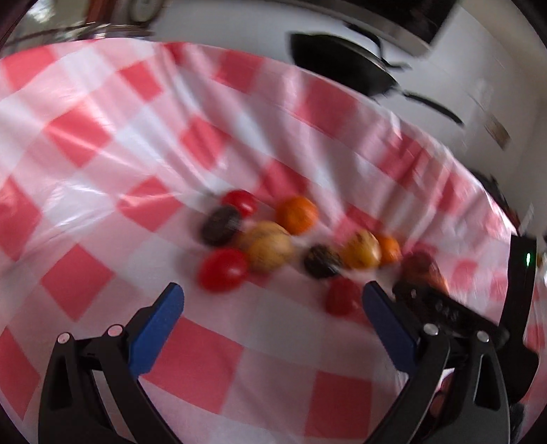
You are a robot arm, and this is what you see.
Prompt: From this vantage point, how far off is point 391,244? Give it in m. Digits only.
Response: 0.248

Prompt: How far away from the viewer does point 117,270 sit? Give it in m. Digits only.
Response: 0.136

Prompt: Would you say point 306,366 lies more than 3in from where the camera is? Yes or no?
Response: Yes.

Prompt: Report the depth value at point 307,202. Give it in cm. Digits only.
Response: 23.3

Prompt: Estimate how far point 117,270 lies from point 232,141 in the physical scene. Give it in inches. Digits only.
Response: 7.5

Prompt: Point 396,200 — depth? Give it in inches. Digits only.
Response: 9.3

